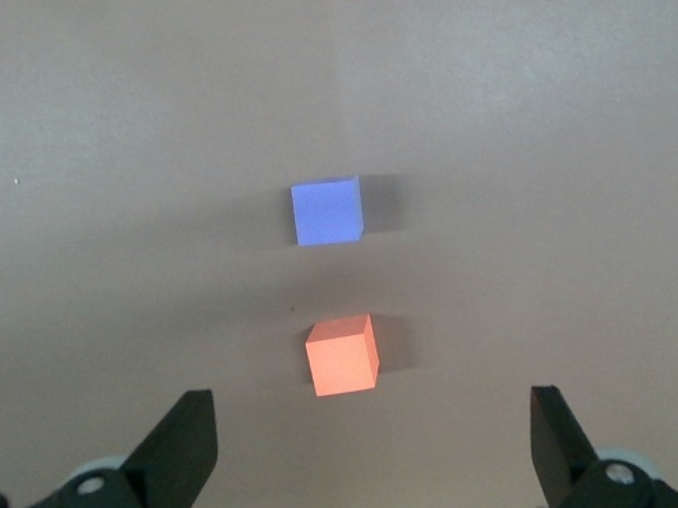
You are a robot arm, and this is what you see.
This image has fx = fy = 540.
Query: How much is the width of the orange block at x=342, y=352?
Result: 68 millimeters wide.
Query: Determine the physical width of the blue block at x=327, y=202.
Result: Maybe 65 millimeters.
